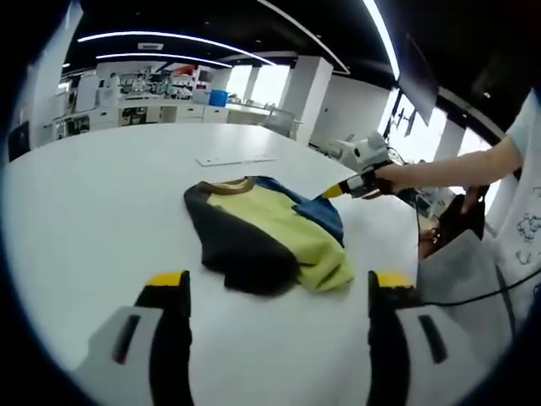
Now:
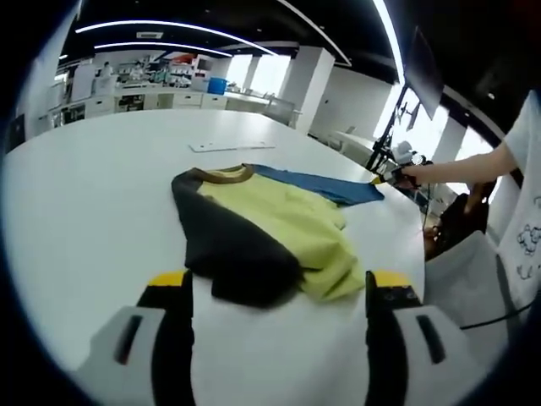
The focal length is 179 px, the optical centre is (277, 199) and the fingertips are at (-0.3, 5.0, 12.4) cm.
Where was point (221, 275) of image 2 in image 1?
[231, 269]
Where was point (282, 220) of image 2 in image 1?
[281, 224]
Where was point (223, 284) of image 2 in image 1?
[232, 277]
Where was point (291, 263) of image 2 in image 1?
[290, 259]
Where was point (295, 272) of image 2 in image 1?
[293, 267]
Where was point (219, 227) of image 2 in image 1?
[228, 231]
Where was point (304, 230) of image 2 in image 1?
[300, 232]
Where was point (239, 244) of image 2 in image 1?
[246, 244]
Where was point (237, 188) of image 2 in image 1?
[241, 198]
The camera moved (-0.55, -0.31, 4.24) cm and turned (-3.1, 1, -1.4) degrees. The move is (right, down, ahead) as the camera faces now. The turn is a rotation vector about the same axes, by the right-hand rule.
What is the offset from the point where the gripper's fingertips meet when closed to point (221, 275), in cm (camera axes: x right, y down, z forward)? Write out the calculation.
Same point in image 1: (231, 269)
Lens distortion: small
With the camera's turn undone = (231, 269) rotated by (3.1, -1, 1.4) degrees = (227, 257)
Shift in y = 257 - 275 = -18 px
Pixels from centre = 257 - 199 = 58 px
Depth = (focal length * move down - pixels from centre * move ahead) / shift = (179 * (-0.31) - 58 * 4.24) / (-18) = (-55.49 - 245.92) / (-18) = -301.41 / (-18) = 16.7 cm
Right of the camera: about -5.9 cm
Down from the camera: about 7.9 cm
Offset = (right, down, depth) - fingertips = (-5.9, 7.9, 16.7) - (-0.3, 5.0, 12.4) = (-5.6, 2.9, 4.3) cm
Between the fingers? no
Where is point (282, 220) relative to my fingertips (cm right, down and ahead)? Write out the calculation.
Same point in image 1: (281, 224)
Lens distortion: small
With the camera's turn undone = (281, 224) rotated by (3.1, -1, 1.4) degrees = (277, 214)
Shift in y = 214 - 220 = -6 px, too small to triangulate
Estimated depth: about 26.2 cm
Right of the camera = (x - centre x) * depth / focal length = (282 - 277) * 26.2 / 179 = 0.7 cm
Down from the camera = (y - centre y) * depth / focal length = (220 - 199) * 26.2 / 179 = 3.1 cm
Offset = (right, down, depth) - fingertips = (0.7, 3.1, 26.2) - (-0.3, 5.0, 12.4) = (1.0, -1.9, 13.8) cm
Between the fingers? no
